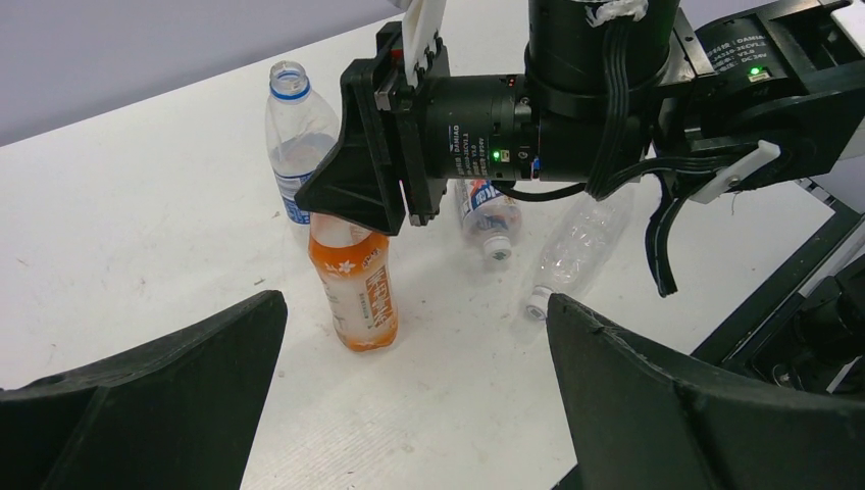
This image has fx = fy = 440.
Operator: Which way could the white cap @ 536,308 slide in the image and risk hitting the orange bottle @ 347,249, right or left?
Robot: left
Operator: Suppose the orange bottle @ 347,249 and the plain bottle @ 583,239 trade spots. Would the orange bottle @ 347,249 then be the one farther left in the image?
Robot: no
Operator: If they were exactly equal in size, which would fill more of the frame: the orange bottle @ 347,249 or the white cap @ 536,308?
Robot: the orange bottle
